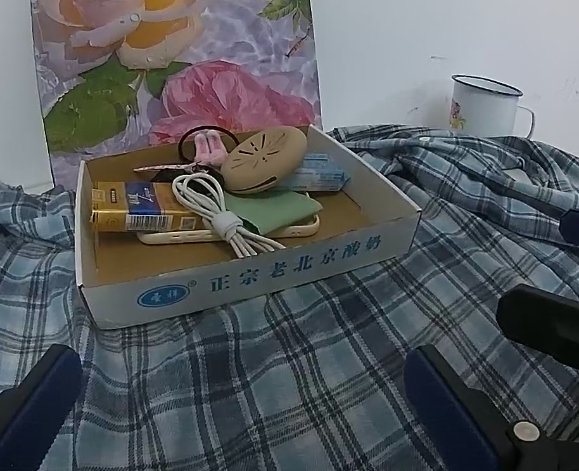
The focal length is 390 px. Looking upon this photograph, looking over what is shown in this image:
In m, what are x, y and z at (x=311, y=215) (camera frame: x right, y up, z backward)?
(0.018, 0.016, -0.313)

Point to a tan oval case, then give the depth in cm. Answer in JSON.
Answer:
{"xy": [267, 153], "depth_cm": 31.6}

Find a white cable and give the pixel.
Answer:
(219, 213)

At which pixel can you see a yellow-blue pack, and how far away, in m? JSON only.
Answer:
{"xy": [133, 213], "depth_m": 0.265}

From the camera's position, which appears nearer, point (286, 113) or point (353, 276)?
point (353, 276)

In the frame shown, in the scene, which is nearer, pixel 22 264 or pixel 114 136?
pixel 22 264

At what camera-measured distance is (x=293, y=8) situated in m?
0.367

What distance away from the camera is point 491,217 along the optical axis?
0.334 meters

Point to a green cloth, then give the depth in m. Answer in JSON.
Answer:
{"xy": [276, 210], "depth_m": 0.302}

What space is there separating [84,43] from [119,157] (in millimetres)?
128

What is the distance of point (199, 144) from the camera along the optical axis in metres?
0.352

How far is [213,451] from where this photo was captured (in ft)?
0.531

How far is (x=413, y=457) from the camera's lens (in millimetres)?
161

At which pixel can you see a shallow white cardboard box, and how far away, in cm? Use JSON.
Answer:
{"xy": [257, 279], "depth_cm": 23.9}

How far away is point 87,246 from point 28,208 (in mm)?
101

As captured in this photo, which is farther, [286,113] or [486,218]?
[286,113]

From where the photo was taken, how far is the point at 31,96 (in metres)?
0.348

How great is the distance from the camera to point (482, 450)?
0.199ft

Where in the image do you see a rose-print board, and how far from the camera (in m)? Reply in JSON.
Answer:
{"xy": [175, 35], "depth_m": 0.340}

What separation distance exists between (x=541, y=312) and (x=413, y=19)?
1.702 ft

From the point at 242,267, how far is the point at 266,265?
0.050ft

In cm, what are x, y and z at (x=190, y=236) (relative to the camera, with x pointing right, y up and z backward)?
(-7.5, -0.1, -28.9)

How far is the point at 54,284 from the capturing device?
0.814 feet
